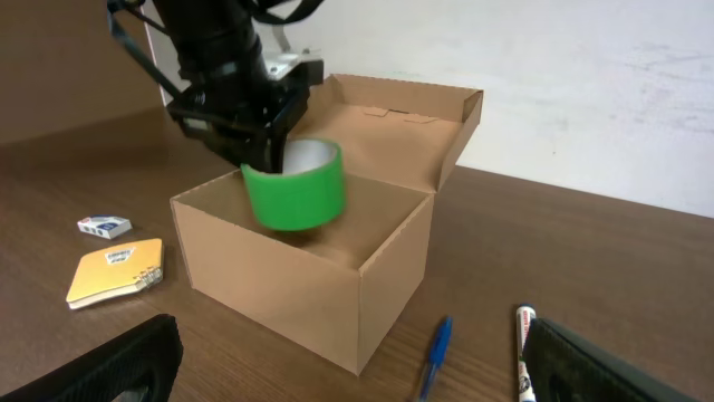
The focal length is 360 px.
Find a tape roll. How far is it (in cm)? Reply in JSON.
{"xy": [298, 195], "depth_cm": 29.9}
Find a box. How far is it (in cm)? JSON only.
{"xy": [324, 283], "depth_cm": 24.6}
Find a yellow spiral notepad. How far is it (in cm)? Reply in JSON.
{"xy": [117, 269], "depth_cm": 36.4}
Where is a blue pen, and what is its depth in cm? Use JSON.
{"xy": [437, 353], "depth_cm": 28.8}
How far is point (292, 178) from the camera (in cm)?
29.2
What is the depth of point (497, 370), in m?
0.281
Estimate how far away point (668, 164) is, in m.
0.479
